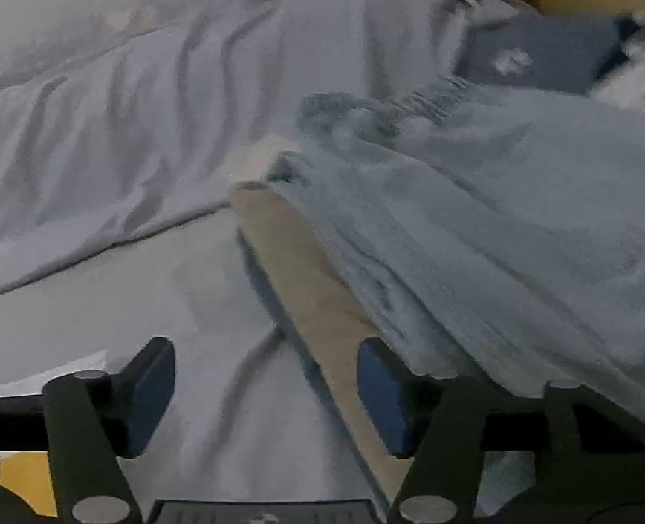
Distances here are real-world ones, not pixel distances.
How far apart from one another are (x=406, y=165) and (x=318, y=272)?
0.290ft

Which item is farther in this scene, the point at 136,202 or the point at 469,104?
the point at 136,202

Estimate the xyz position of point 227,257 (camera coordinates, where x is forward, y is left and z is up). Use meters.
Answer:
(0.530, 0.091, 0.004)

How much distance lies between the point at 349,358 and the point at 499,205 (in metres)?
0.13

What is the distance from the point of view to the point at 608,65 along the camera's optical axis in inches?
20.58

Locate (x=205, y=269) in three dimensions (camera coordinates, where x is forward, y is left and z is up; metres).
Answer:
(0.517, 0.110, -0.008)

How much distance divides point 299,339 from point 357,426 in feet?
0.32

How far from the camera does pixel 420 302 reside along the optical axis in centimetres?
27.9

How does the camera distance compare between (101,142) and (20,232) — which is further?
(101,142)

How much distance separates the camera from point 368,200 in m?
0.33

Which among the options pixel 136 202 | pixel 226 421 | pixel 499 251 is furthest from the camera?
pixel 136 202

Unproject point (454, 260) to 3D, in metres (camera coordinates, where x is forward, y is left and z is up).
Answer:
(0.271, -0.066, 0.000)

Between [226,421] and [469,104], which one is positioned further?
[469,104]

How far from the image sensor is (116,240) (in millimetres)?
609

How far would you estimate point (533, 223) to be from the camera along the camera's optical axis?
1.038 feet

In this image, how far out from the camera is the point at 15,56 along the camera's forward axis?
96.4 cm

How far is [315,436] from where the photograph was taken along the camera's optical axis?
0.30 meters

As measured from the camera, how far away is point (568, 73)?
57.4cm

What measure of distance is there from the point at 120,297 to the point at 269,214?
180mm

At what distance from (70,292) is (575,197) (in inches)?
18.36

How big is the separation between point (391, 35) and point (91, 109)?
18.73 inches

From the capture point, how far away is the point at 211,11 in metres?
0.91

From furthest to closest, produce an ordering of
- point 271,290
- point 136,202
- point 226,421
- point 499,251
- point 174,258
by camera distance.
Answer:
point 136,202
point 174,258
point 271,290
point 226,421
point 499,251
